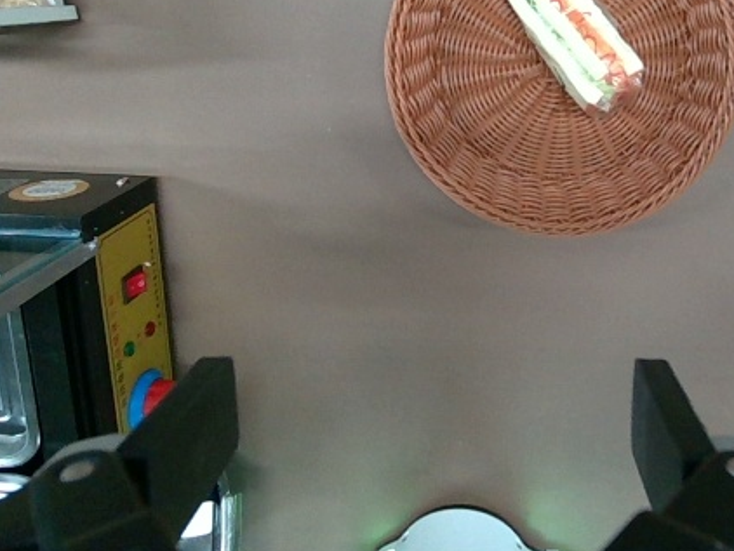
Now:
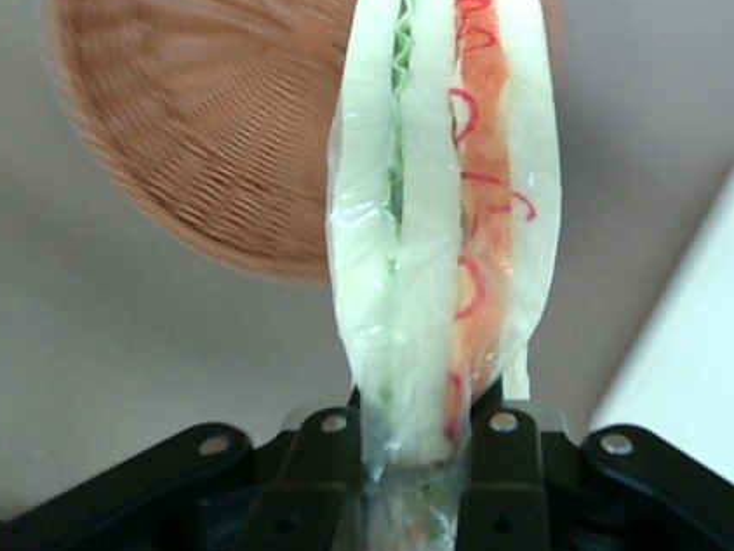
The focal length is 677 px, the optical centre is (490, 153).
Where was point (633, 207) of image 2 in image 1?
out of view
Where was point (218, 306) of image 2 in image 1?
[550, 279]
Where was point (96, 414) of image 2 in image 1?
[489, 395]
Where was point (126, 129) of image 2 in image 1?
[462, 174]
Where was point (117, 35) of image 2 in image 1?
[432, 115]
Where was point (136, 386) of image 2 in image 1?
[511, 363]
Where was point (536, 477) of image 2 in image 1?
on the gripper
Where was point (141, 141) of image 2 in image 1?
[474, 178]
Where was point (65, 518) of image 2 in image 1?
on the gripper
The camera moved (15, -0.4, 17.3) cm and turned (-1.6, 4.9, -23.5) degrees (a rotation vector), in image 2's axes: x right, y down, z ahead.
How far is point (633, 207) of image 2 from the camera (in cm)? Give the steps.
Match in image 1: out of view, so can't triangulate
Estimated depth ≈ 44.5 cm
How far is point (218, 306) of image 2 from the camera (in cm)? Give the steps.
Match in image 1: (550, 279)
Lens distortion: small
Without the rotation = (550, 279) rotated by (1.6, -4.9, 23.5) degrees = (442, 262)
Shift in x = 442 - 218 = 224 px
Pixels from centre = 442 - 490 = -48 px
Depth = (focal length · move right - pixels from centre · move ahead) / shift = (677 · 15 - (-48) · 17.3) / 224 = (10155 - (-830.4)) / 224 = 10985.4 / 224 = 49.0 cm
